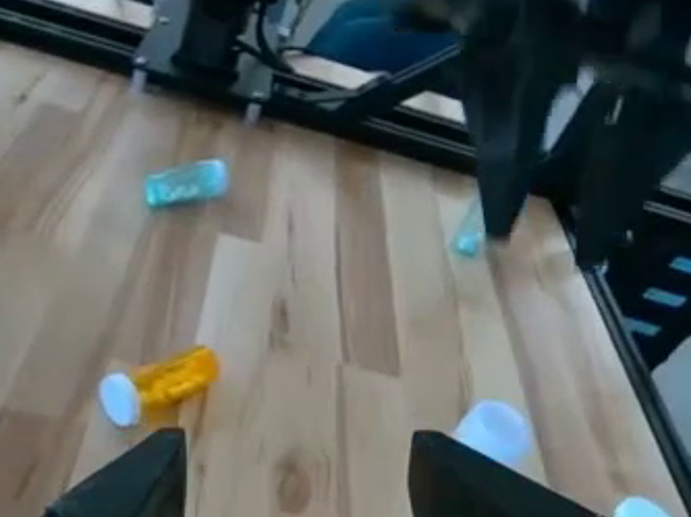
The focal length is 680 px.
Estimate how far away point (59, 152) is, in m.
0.508
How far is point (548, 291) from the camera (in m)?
0.551
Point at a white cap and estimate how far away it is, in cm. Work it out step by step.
Position in the image: (117, 393)
Opposite edges: (111, 373), (129, 427)
Size in pixels = √((129 - 111)² + (427 - 373)²) = 57 px
Actual size ≈ 2.8 cm
Distance = focal length · actual size / size in pixels = 680 · 2.8 / 57 = 33.4 cm
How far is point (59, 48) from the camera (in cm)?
61.5
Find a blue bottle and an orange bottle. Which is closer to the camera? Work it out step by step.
Blue bottle: pixel (191, 183), depth ≈ 49.8 cm
Orange bottle: pixel (169, 381), depth ≈ 35.6 cm
Comparison: 35.6 < 49.8
Closer: orange bottle
